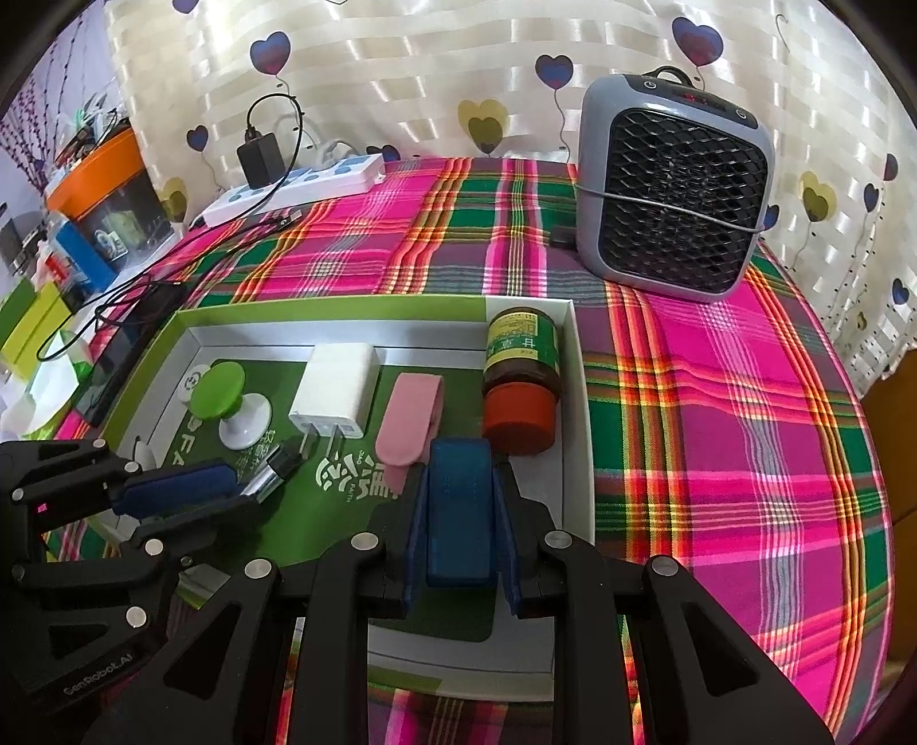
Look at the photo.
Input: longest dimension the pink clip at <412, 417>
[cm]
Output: Lengthwise, the pink clip at <412, 417> comes in at around 4.7 cm.
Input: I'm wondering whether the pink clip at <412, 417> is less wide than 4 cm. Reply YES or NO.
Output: YES.
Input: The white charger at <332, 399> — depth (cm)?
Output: The white charger at <332, 399> appears at a camera distance of 14.0 cm.
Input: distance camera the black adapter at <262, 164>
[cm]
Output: Relative to the camera, the black adapter at <262, 164> sits at a depth of 31.5 cm.
